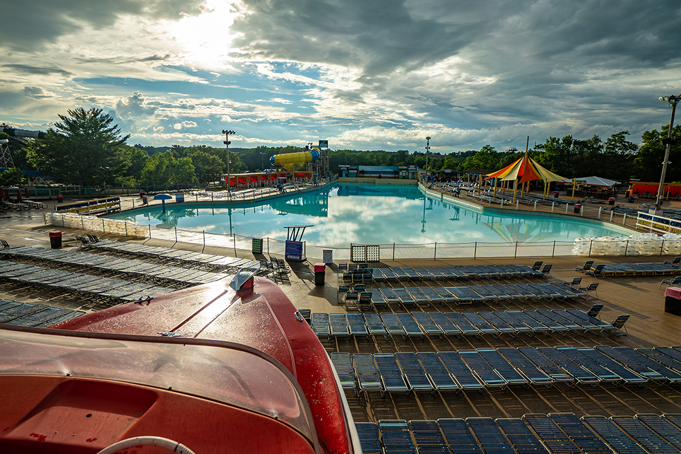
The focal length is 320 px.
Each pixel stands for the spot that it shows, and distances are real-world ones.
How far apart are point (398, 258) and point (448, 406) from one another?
1077 centimetres

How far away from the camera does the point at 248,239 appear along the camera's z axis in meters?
20.5

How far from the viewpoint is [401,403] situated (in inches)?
268

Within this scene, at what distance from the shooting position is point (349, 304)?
37.2 ft

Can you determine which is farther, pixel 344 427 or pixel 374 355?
pixel 374 355

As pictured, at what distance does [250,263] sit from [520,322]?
1093cm

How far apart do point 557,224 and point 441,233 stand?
1256cm

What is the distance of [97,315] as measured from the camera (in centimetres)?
445

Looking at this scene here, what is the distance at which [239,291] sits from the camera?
5.35m

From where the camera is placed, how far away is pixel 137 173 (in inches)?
2057

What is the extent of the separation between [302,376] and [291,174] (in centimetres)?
6643

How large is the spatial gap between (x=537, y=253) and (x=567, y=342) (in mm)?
10498

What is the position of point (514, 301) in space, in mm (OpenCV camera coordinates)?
(6513, 2791, 11953)

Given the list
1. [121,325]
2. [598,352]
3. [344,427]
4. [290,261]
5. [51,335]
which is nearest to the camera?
[51,335]

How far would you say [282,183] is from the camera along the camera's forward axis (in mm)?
59062

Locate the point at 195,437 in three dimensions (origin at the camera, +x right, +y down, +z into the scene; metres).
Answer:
(-0.88, 1.28, 1.95)

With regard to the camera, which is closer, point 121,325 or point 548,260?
point 121,325

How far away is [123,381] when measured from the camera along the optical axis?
215cm

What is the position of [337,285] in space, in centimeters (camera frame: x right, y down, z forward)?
(-12, 242, 1314)

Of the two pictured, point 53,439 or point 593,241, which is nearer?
point 53,439

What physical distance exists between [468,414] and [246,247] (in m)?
14.7

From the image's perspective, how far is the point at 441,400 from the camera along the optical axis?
6910mm

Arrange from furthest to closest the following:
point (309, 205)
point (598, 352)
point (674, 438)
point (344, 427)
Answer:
point (309, 205) → point (598, 352) → point (674, 438) → point (344, 427)
